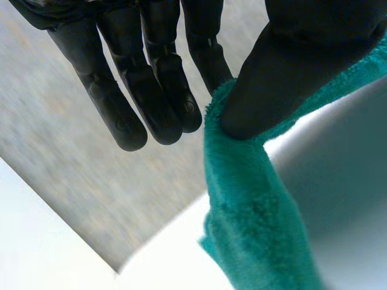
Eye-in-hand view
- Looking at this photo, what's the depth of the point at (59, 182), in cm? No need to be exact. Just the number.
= 58
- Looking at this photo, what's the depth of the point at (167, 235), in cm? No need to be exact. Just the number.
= 58
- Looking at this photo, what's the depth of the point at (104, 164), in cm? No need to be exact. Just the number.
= 60
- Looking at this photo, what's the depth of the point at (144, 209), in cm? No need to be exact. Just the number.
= 62
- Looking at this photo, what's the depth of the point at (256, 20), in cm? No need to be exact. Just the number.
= 63
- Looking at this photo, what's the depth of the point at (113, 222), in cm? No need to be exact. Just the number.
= 61
